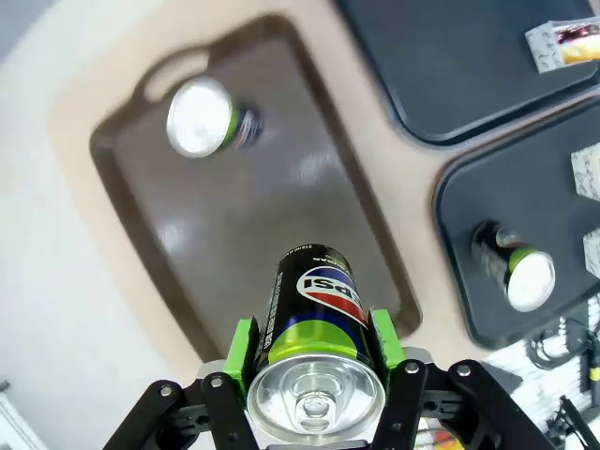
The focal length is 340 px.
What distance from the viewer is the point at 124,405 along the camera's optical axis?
0.528 metres

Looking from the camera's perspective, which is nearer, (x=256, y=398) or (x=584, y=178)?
(x=256, y=398)

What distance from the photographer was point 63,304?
1.547 ft

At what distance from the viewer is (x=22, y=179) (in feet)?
1.367

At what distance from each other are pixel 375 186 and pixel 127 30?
36.0 centimetres

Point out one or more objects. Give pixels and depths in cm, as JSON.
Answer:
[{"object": "brown tray", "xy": [282, 197], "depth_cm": 37.2}]

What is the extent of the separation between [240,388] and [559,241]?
1.410ft

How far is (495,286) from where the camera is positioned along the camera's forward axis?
1.222ft

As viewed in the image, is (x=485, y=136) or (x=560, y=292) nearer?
(x=485, y=136)

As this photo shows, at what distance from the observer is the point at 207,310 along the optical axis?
0.425 metres

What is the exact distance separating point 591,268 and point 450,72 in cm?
32.2

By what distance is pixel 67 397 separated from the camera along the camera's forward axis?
1.839 feet

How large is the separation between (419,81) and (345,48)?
8.5 centimetres

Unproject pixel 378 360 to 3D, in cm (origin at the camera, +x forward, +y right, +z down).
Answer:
(11.5, 2.9, 4.8)

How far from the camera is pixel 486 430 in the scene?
0.072m

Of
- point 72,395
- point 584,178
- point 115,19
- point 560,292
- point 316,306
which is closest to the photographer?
point 316,306

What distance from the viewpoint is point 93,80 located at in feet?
1.175

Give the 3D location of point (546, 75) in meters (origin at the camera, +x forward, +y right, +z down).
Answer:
(0.296, 0.290, -0.181)
